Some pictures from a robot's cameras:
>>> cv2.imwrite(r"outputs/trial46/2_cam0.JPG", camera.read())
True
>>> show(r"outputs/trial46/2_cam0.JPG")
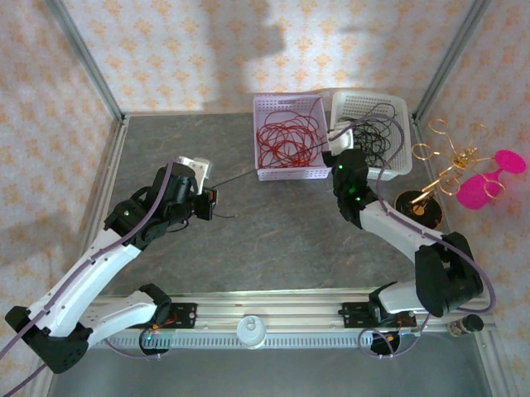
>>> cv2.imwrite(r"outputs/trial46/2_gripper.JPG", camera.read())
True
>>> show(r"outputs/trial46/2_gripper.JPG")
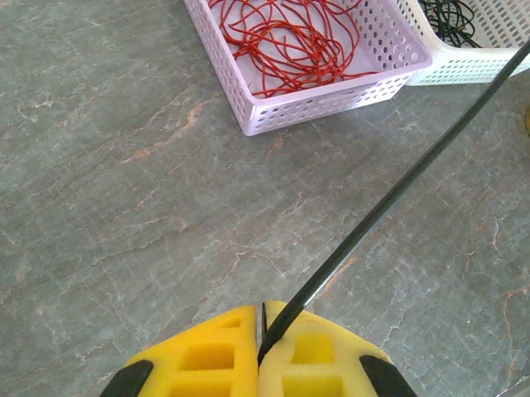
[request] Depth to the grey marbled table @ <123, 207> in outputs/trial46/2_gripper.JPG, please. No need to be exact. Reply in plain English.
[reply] The range from the camera to the grey marbled table @ <123, 207> in outputs/trial46/2_gripper.JPG is 349 millimetres.
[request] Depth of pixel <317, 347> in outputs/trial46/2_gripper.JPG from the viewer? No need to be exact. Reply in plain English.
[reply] Seen from the camera, pixel <317, 347> in outputs/trial46/2_gripper.JPG lies at a depth of 72 millimetres.
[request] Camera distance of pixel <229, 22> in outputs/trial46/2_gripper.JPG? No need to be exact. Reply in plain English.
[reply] Pixel <229, 22> in outputs/trial46/2_gripper.JPG is at a depth of 471 millimetres.
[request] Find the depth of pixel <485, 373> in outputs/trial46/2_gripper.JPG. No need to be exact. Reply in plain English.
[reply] The camera is separated from pixel <485, 373> in outputs/trial46/2_gripper.JPG by 355 millimetres.
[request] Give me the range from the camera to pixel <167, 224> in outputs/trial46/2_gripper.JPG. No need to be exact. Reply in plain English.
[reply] From the lens, pixel <167, 224> in outputs/trial46/2_gripper.JPG is about 352 millimetres away.
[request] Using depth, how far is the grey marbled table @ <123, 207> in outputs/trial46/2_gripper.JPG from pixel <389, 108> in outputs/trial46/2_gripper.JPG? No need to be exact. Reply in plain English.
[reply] The segment joining the grey marbled table @ <123, 207> in outputs/trial46/2_gripper.JPG and pixel <389, 108> in outputs/trial46/2_gripper.JPG has a length of 383 millimetres.
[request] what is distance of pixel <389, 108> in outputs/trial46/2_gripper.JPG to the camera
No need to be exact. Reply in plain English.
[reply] The distance from the camera to pixel <389, 108> in outputs/trial46/2_gripper.JPG is 472 millimetres.
